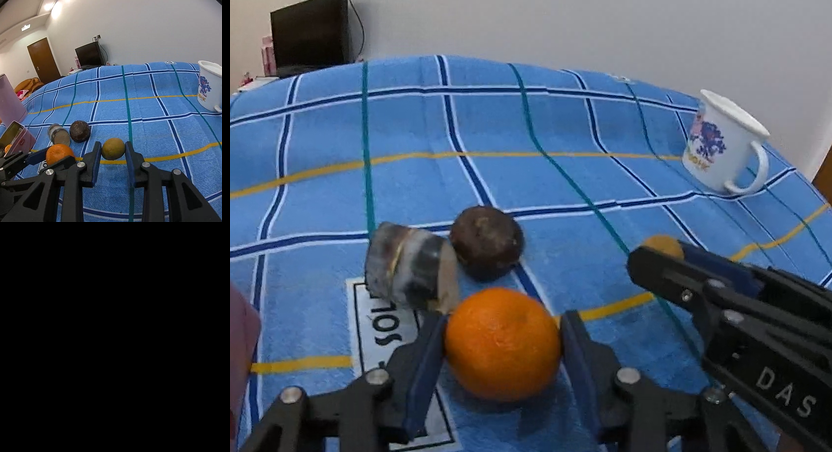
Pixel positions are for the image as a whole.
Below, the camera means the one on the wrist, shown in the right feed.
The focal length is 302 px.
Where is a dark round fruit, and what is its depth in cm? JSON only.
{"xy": [487, 242], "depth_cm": 15.3}
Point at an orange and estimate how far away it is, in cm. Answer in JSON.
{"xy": [502, 344], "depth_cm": 9.6}
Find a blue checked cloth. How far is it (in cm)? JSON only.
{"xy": [412, 181], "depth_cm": 21.1}
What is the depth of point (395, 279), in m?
0.12
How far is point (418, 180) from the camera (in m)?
0.21
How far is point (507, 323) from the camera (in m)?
0.10
